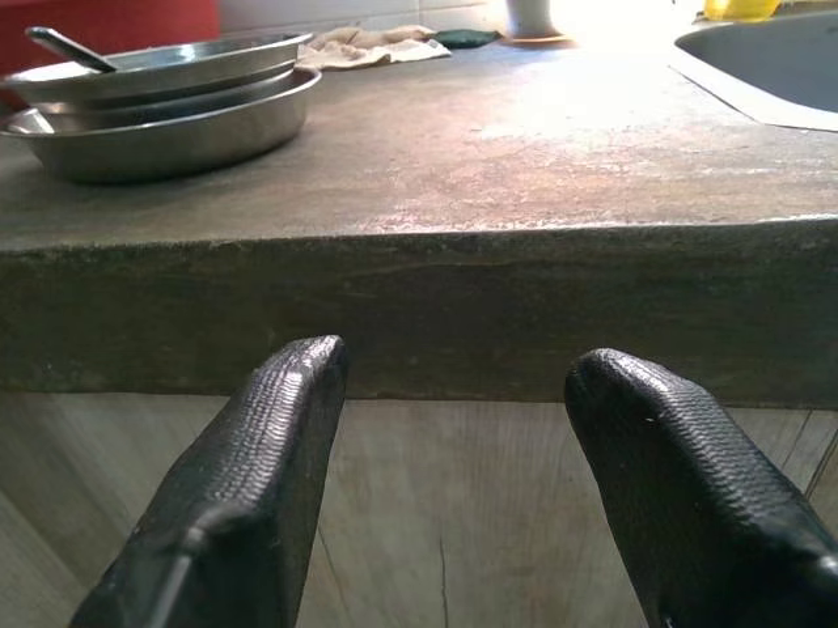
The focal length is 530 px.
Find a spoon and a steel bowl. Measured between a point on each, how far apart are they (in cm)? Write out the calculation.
Spoon: at (56, 42), depth ≈ 22.4 cm
Steel bowl: at (185, 71), depth ≈ 23.8 cm
Difference in the image plane ≈ 4.8 cm
Depth difference = 23.8 − 22.4 = 1.4 cm
Total distance = √(difference in the image plane² + depth difference²) = √(4.8² + 1.4²) = 5.0 cm
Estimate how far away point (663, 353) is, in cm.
19.1
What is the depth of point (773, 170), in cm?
19.9
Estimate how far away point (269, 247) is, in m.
0.191
